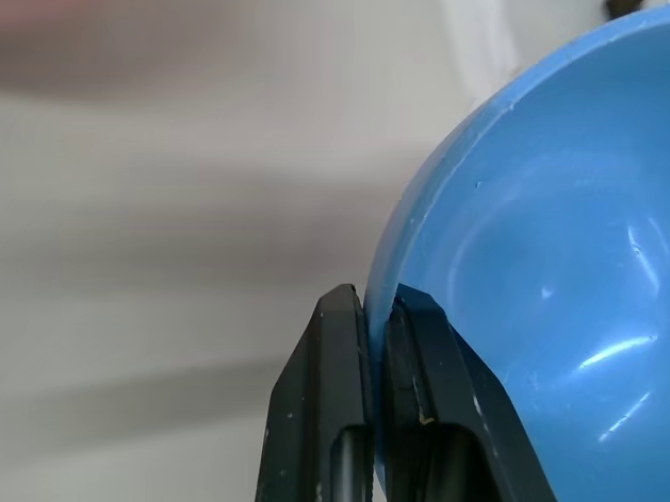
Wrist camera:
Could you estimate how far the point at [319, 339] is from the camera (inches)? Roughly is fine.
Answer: It's about 3 inches away.
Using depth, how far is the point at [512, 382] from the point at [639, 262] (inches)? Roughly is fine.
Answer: That's roughly 2 inches.
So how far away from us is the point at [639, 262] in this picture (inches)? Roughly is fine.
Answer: Depth: 5 inches.
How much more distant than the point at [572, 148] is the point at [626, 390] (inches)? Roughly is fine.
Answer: 1 inch more distance.
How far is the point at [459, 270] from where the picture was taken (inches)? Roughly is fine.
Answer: Approximately 5 inches.
